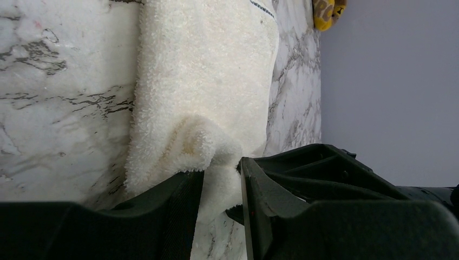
How far forward until the jaws are level with the cream-white terry cloth towel seen at (209, 39) (inches)?
=> 2 in
